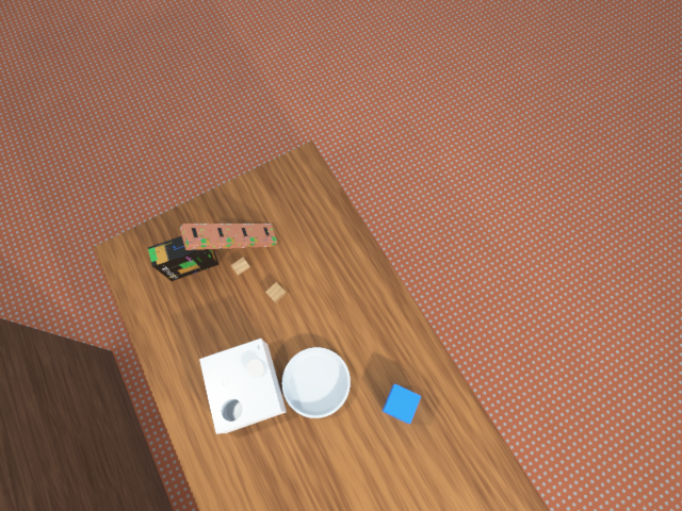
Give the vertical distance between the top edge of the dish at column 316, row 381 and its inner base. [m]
0.02m
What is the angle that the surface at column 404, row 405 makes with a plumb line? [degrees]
90°
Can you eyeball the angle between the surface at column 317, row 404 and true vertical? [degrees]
90°
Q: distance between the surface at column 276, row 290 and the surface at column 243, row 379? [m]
0.19m
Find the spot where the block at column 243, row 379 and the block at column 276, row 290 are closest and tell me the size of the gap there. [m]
0.08m
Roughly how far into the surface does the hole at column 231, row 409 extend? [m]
0.04m
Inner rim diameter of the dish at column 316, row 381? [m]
0.12m
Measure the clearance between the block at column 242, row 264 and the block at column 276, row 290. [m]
0.07m
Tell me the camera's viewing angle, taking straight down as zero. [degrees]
20°
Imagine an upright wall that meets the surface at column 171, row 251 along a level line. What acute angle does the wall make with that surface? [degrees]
90°
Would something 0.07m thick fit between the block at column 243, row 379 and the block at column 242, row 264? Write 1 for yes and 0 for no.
1
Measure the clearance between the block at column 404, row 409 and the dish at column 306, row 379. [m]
0.07m
